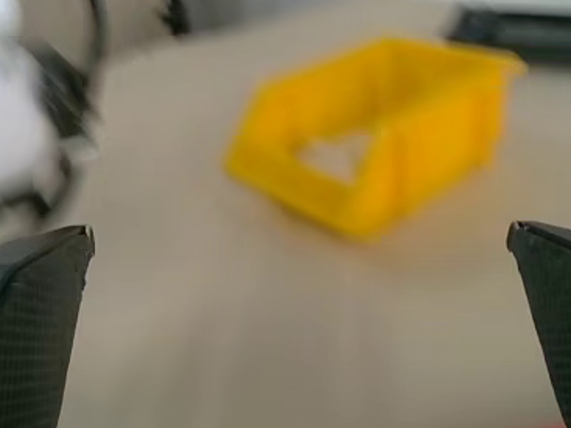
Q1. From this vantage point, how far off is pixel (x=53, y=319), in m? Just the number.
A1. 0.083

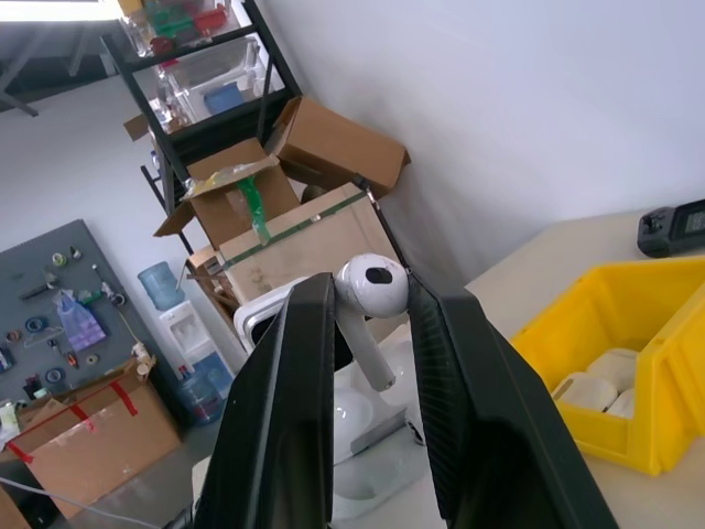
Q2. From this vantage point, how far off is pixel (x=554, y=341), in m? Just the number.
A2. 0.371

